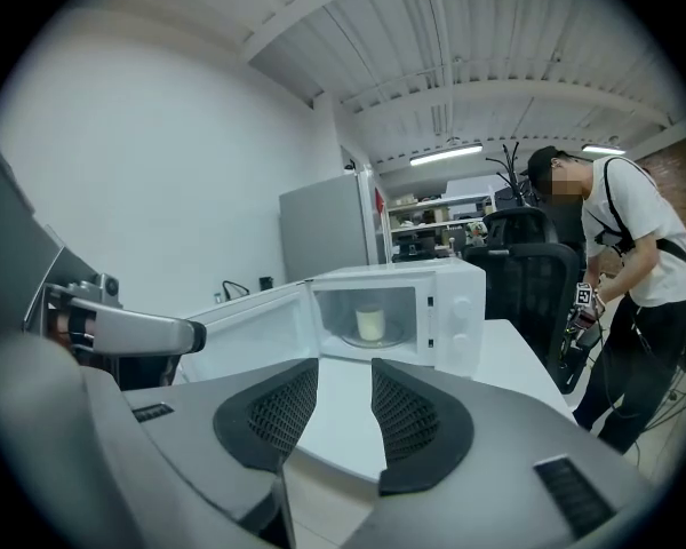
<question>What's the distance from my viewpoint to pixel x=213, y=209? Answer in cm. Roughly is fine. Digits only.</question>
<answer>74</answer>
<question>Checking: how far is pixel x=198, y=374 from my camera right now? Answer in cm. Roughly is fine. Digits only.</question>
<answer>22</answer>
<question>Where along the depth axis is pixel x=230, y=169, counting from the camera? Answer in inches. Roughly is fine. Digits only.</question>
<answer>32</answer>
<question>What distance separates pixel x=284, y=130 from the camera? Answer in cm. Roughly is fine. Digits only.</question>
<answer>115</answer>
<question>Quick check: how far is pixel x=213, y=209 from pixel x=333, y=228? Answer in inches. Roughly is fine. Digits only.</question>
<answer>25</answer>
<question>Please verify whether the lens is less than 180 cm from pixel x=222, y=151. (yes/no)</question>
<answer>yes</answer>
